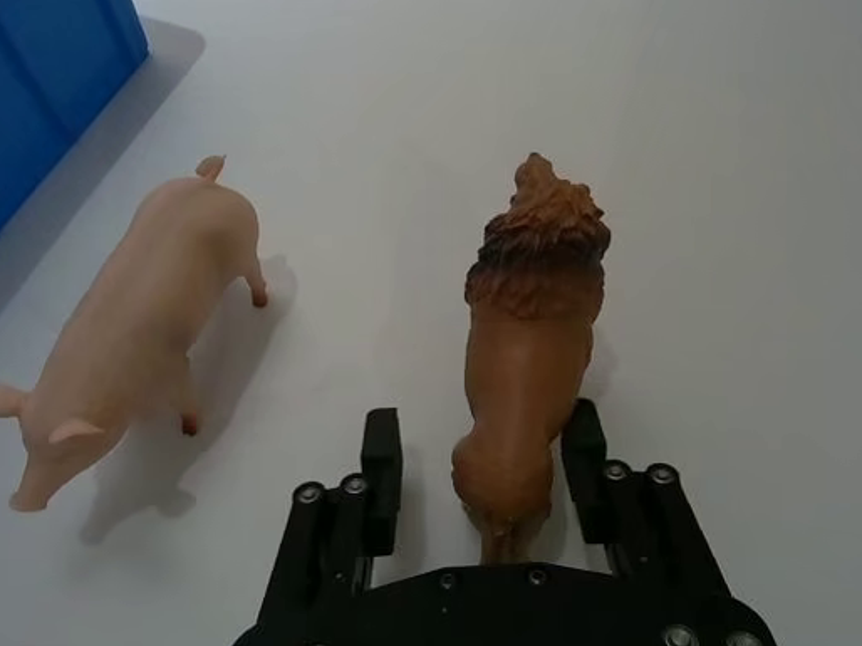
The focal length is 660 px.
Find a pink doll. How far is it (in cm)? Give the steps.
Pixel: (138, 319)
Edges: (22, 477), (257, 220)
Size in the image = √((257 − 22)² + (477 − 220)²) = 348 px
Actual size ≈ 8.3 cm
Distance = focal length × actual size ÷ size in the image = 660 × 8.3 ÷ 348 = 15.7 cm
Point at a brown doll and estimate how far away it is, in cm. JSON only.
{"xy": [535, 312], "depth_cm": 15.1}
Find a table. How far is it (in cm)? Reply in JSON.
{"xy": [765, 109], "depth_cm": 27.5}
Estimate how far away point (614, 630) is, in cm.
10.1
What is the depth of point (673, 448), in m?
0.187
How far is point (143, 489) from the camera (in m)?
0.176
